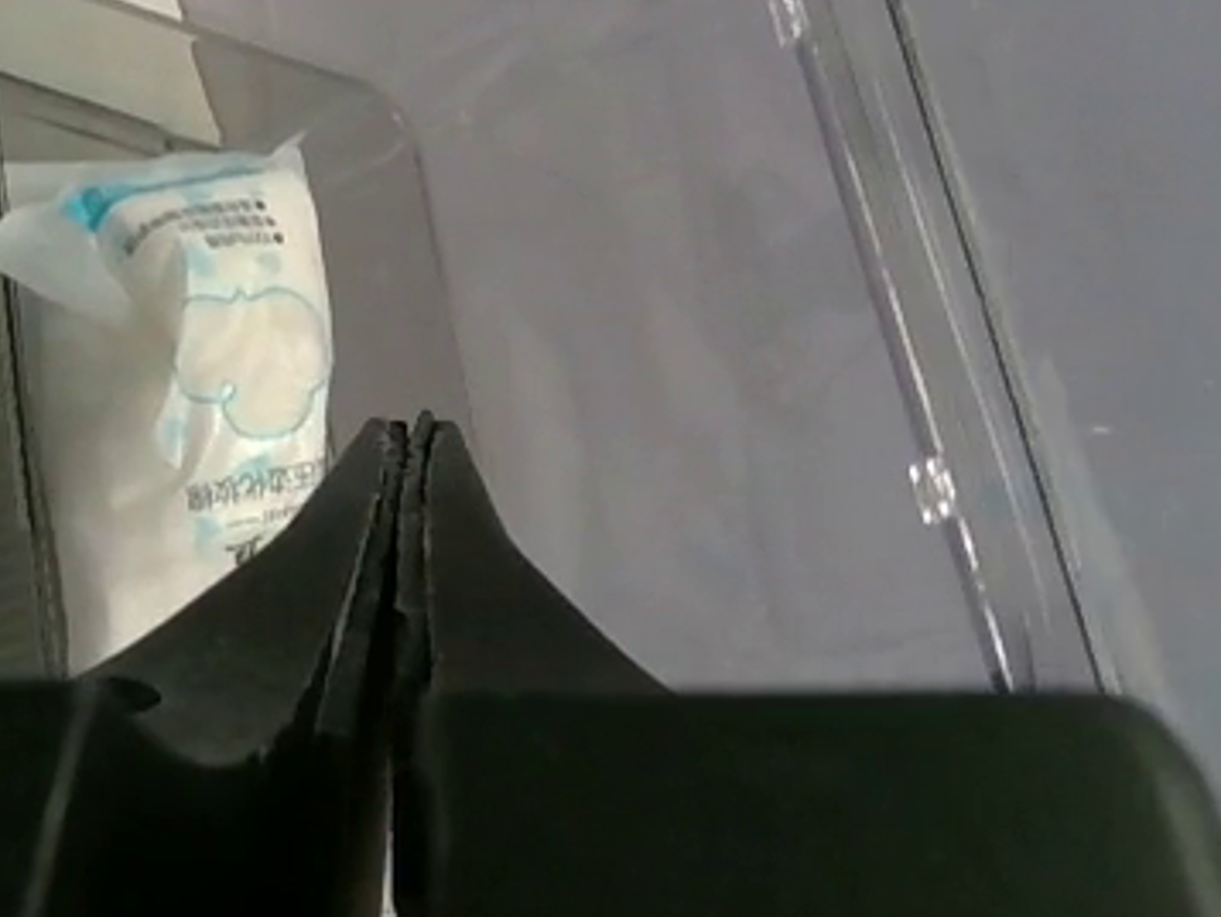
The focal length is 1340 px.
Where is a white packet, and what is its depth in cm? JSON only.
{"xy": [179, 367], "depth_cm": 31.5}
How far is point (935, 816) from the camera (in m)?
0.03
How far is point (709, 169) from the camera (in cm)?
48.0
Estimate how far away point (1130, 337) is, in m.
0.42
